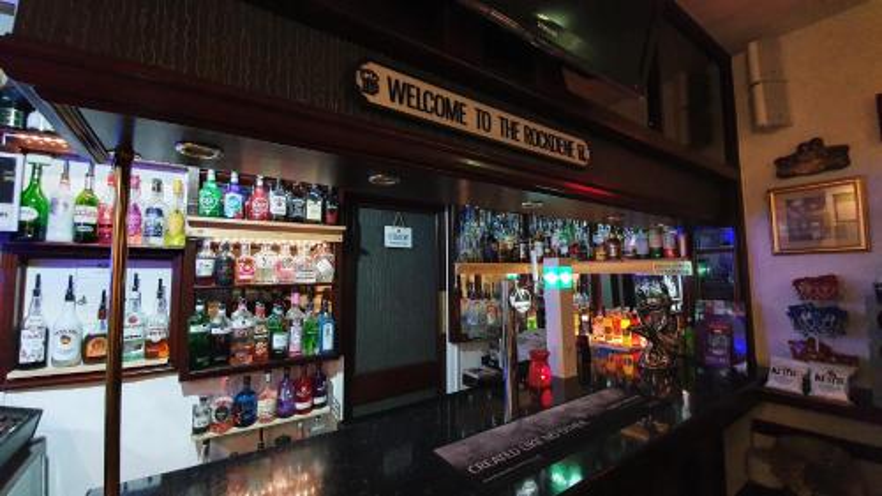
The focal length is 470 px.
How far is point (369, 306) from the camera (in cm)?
287.3
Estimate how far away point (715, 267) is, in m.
2.37
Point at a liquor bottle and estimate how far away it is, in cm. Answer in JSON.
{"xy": [34, 334], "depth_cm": 193.7}
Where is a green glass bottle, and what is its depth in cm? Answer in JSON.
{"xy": [34, 209], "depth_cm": 191.9}
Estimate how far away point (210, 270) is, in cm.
226.5
